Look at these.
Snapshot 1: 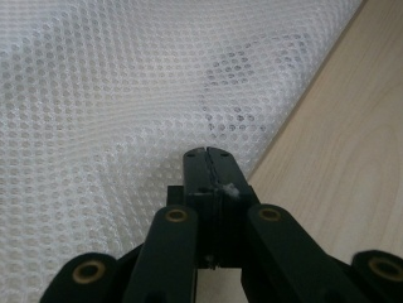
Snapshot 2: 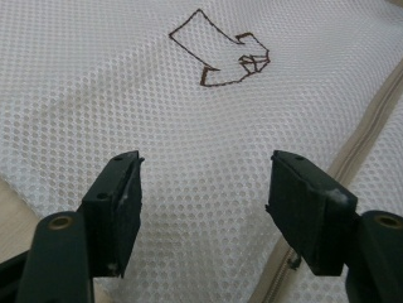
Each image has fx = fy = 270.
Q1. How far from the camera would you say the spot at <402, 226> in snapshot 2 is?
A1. 6.6 cm.

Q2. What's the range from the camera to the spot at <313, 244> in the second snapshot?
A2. 7.4 cm.

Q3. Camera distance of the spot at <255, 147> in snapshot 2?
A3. 14.4 cm.

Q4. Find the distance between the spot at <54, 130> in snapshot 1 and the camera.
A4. 13.3 cm.

